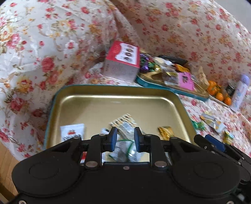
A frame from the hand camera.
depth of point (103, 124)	24 centimeters
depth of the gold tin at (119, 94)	30 centimeters
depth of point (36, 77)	13 centimeters
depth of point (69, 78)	24 centimeters
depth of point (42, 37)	13 centimeters
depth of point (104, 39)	32 centimeters
